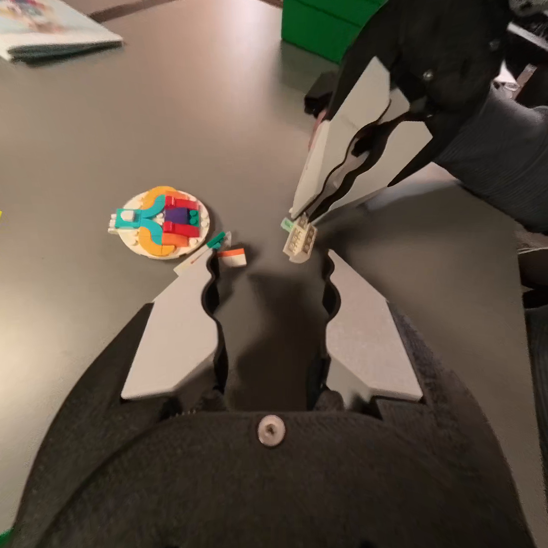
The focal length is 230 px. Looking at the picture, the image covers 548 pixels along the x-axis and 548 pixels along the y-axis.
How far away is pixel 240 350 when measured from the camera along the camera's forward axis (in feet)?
0.493

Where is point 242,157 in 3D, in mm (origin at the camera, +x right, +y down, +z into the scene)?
(-32, -120, 236)

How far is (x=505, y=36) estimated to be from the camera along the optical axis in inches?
5.31

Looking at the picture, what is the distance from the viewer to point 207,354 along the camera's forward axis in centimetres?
7.1

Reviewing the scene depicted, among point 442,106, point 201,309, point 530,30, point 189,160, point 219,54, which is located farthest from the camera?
point 530,30

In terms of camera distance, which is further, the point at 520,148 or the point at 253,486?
the point at 520,148

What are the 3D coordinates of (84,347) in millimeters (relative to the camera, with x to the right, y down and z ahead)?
(-111, 43, 135)

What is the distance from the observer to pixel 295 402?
0.142 metres

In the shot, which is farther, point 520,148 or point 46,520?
point 520,148

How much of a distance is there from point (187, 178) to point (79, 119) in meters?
0.123

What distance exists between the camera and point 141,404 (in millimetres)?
59

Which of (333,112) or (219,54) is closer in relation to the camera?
(333,112)

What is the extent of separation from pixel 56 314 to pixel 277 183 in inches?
7.81

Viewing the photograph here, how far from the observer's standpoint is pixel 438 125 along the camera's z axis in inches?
6.03

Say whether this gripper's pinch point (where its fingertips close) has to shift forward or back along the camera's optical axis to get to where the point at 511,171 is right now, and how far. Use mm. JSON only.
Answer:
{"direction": "forward", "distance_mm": 82}

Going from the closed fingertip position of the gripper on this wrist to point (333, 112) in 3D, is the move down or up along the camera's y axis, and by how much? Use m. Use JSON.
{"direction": "up", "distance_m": 0.084}

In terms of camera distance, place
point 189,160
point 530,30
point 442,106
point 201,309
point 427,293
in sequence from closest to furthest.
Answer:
point 201,309 < point 442,106 < point 427,293 < point 189,160 < point 530,30

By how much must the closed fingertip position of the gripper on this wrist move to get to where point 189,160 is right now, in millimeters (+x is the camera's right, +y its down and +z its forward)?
(-81, -94, 69)

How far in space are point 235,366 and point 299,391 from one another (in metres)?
0.043

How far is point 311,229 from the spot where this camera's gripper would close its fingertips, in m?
0.038

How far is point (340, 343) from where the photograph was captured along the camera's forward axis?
0.245 ft

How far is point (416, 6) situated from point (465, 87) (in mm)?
54

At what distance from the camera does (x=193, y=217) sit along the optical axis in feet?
0.578

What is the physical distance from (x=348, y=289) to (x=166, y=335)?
0.073 m

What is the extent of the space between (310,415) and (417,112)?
0.193 metres

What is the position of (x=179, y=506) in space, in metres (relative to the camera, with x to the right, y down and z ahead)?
(-0.016, 0.041, 0.040)

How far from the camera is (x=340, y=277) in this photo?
10.7 centimetres
